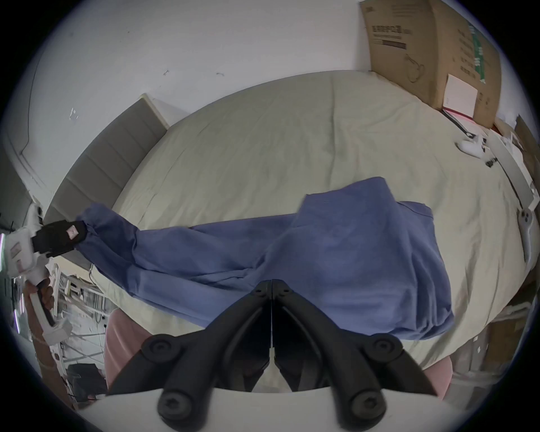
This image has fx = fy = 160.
does the camera sit more than 0.22 meters from pixel (169, 182)
(Y/N)
Y

camera to pixel (367, 162) distance pls
Measure in metres. Leave out the unit.
0.218

How far back from pixel (196, 289) is pixel (207, 222) along the optical axis (metres)? Leave out the unit.
0.071

I want to know how far pixel (200, 222) is from the camera. Measure in metres. Leave out the unit.
0.264

Estimate the true distance between pixel (207, 222) and pixel (200, 222). Measure in metres. Leave out the unit.
0.018

Find the depth of pixel (357, 198). Measure in metres. Leave out the unit.
0.183

